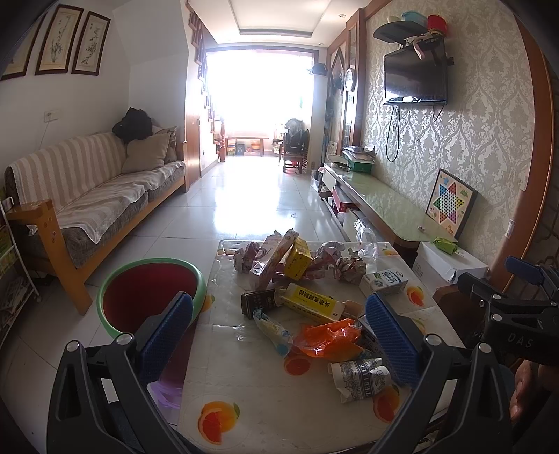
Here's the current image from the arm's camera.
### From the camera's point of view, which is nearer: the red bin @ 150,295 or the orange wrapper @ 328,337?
orange wrapper

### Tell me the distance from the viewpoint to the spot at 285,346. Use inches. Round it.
12

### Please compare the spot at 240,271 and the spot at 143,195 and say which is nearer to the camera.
spot at 240,271

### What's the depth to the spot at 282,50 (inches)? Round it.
112

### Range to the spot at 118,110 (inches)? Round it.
64

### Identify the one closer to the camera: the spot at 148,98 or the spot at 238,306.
spot at 238,306

